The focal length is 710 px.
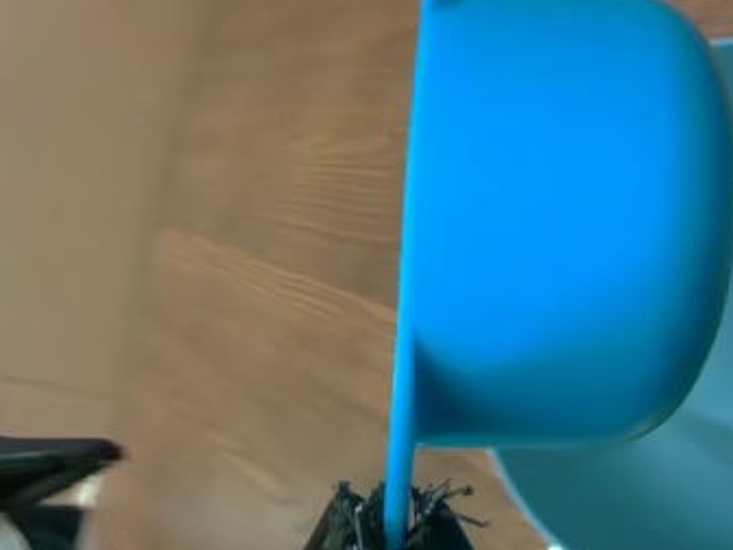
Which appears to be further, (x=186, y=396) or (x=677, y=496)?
(x=186, y=396)

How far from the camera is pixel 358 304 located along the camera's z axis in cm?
52.4

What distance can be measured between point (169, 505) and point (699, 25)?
0.648 metres

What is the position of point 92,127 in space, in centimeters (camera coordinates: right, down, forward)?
(-32.8, -17.7, 87.0)

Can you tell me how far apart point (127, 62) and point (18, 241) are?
0.250 meters

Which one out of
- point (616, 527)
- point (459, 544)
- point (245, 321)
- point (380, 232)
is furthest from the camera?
point (245, 321)

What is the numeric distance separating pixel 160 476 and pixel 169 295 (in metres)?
0.209

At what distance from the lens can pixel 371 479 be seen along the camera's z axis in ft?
1.545

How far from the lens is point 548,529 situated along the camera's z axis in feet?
0.743

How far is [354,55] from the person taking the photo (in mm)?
608

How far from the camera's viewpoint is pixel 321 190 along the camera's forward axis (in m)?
0.606

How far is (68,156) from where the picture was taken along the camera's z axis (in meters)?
0.861

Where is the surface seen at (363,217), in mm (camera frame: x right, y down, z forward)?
(-1, -44, 543)

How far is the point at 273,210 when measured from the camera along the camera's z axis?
673 mm

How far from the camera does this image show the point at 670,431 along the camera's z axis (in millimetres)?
269

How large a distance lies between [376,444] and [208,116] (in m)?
0.539

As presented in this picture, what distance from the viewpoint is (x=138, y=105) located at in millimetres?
898

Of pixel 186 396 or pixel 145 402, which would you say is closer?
pixel 186 396

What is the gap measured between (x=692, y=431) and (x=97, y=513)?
0.826 m

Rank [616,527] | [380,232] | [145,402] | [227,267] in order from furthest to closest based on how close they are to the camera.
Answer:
[145,402] > [227,267] > [380,232] > [616,527]

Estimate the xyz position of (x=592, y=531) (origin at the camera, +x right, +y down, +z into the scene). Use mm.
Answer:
(75, 84, 228)

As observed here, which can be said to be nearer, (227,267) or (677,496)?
(677,496)

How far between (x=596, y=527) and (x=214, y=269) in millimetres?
583
